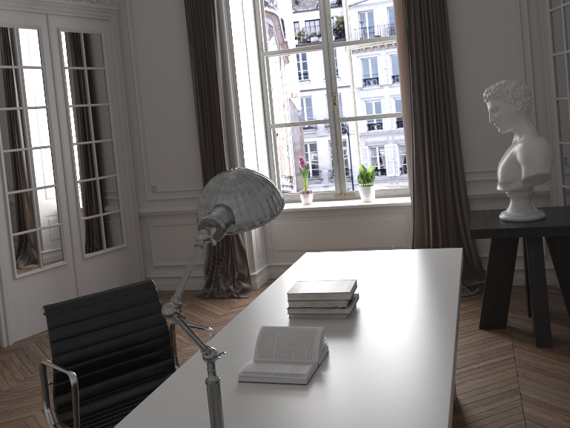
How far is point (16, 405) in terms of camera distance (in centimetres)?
402

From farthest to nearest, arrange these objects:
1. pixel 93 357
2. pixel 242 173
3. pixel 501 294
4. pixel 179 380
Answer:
pixel 501 294 > pixel 93 357 > pixel 179 380 > pixel 242 173

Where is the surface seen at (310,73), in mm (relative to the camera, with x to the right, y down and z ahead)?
(362, -2002, 9240)

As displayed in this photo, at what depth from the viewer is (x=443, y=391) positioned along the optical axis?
191cm

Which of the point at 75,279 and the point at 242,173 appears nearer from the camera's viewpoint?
the point at 242,173

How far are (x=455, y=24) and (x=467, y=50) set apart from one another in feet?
0.76

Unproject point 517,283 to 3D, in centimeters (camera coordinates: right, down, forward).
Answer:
(192, 57, 552)

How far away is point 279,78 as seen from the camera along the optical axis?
30.5ft

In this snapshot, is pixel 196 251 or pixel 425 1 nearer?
pixel 196 251

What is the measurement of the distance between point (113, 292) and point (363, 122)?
6921mm

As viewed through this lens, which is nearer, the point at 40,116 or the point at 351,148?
the point at 40,116

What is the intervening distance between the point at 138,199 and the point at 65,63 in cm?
151

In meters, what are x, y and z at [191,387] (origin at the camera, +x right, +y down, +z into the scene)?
(-0.29, 0.54, 2.10)

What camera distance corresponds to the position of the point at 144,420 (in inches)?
75.0

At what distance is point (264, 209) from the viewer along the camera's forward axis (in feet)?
5.10

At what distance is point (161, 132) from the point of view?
623 centimetres

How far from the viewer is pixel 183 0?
19.5 ft

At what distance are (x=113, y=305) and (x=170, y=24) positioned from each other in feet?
13.0

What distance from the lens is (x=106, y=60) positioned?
5963 millimetres

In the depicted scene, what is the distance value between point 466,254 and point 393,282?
2.59 m

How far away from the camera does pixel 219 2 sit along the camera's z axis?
5.80 meters

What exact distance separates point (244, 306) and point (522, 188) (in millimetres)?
2535

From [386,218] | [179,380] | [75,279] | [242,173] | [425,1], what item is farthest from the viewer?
[386,218]
